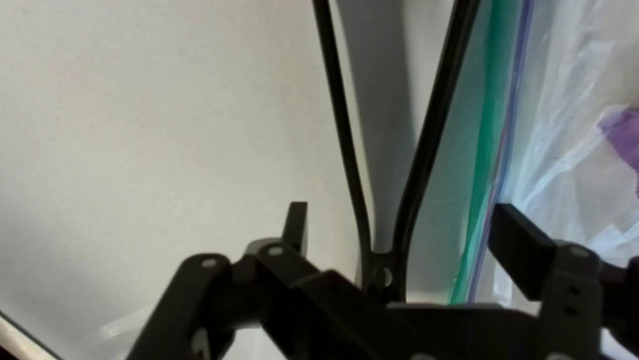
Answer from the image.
Input: what is distance of the zip bag at (559, 148) to the camera
(Unit: centimeters) No need to be exact.
Output: Somewhere near 19 centimeters.
Input: Depth estimate for the spot at (521, 236), please. (Unit: centimeters) No need to be exact.
Output: The depth is 14 centimeters.
Input: Please tell me the depth of the spot at (557, 120) as seen from the camera. (Unit: centimeters) No need to be exact.
Output: It's about 18 centimeters away.
Input: Compare the spot at (542, 343) with the spot at (25, 305): which one is closer to the camera?
Output: The closer one is the spot at (542, 343).
Input: If I'm looking through this camera, how far away is the spot at (626, 124) (centimeters)? No need to be exact.
Output: 18 centimeters or so.
